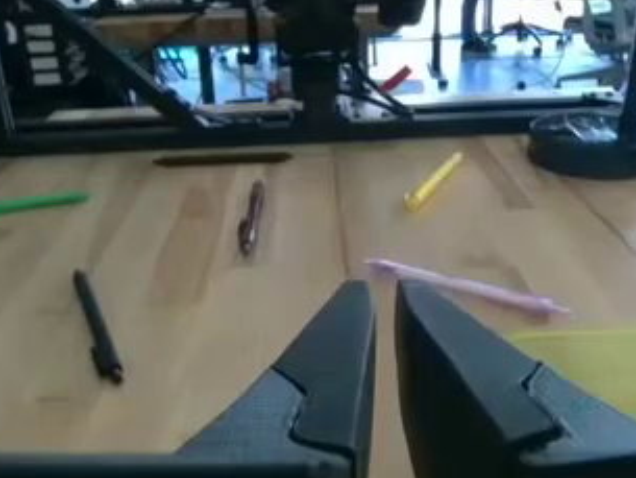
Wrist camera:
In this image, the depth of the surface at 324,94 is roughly 736 mm.
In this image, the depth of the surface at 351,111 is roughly 767 mm.
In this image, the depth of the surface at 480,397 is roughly 69 mm.
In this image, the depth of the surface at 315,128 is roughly 750 mm.
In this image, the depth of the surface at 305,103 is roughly 741 mm.
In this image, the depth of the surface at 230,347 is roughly 410 mm.
